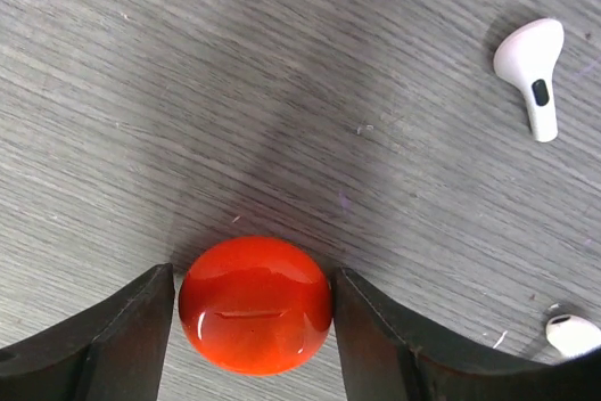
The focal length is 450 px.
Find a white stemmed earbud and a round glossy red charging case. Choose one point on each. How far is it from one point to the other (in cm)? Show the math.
White stemmed earbud: at (530, 65), depth ≈ 10.9 cm
Round glossy red charging case: at (255, 303), depth ≈ 13.0 cm
Gap across the image ≈ 9.2 cm
Depth gap = 13.0 − 10.9 = 2.1 cm
Distance = √(gap across the image² + depth gap²) = √(9.2² + 2.1²) = 9.4 cm
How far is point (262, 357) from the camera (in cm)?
13.5
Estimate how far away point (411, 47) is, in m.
0.118
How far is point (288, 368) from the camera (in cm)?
14.1
